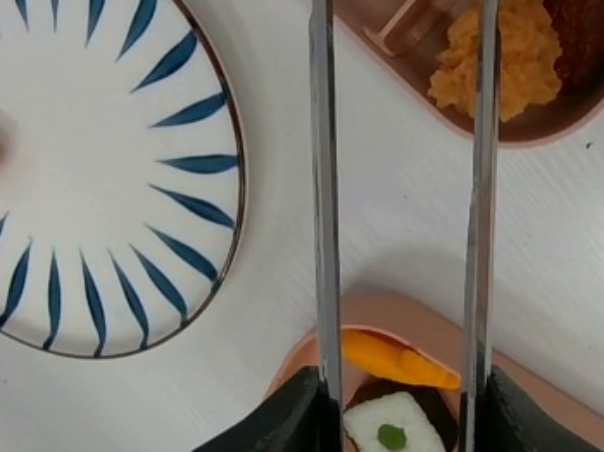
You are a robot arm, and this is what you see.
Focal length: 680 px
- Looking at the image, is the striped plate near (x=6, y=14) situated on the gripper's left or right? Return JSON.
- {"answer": "left"}
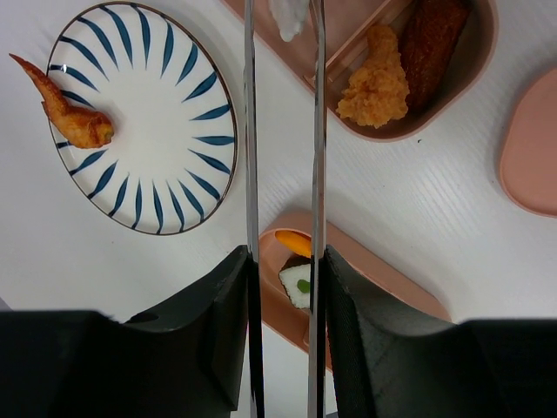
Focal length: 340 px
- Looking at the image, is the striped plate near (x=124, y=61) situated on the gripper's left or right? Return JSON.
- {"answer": "left"}
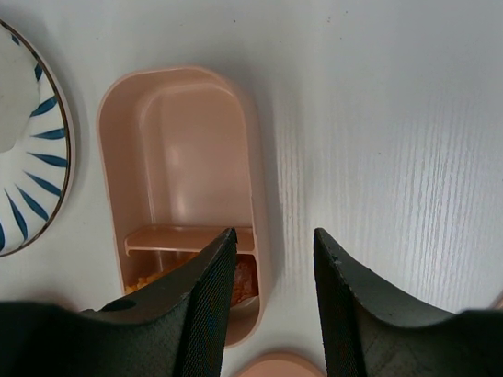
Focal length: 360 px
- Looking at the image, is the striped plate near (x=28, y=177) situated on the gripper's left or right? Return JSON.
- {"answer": "left"}
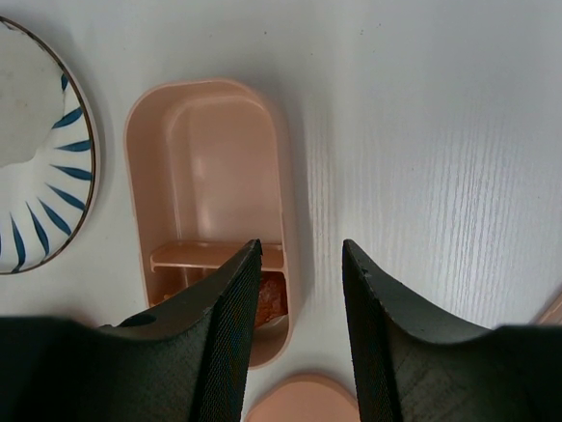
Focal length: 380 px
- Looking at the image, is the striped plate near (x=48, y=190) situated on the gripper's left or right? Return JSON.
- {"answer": "left"}
